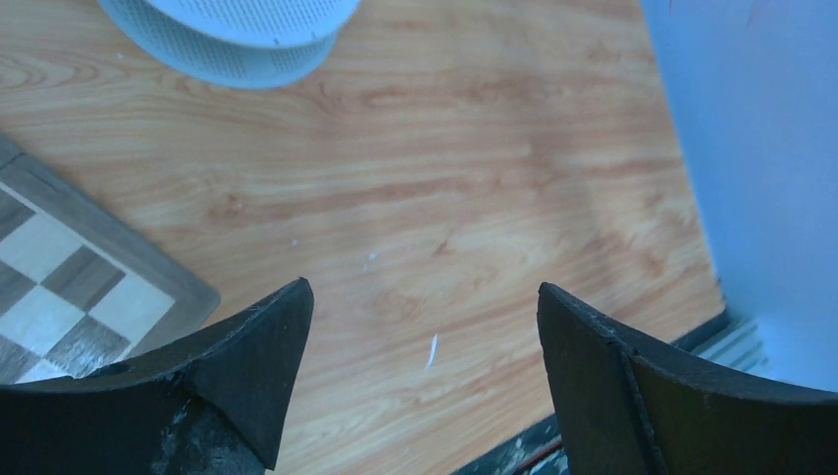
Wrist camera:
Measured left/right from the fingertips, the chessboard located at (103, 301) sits 20 cm left.
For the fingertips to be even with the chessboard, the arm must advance 5 cm.
